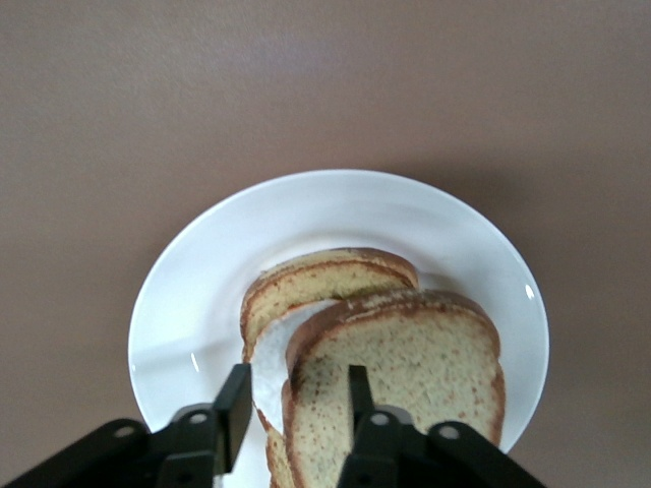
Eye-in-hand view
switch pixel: Not found.
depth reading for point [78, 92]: 7.8 inches.
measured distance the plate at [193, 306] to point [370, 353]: 3.8 inches.
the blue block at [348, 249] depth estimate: Not in view.
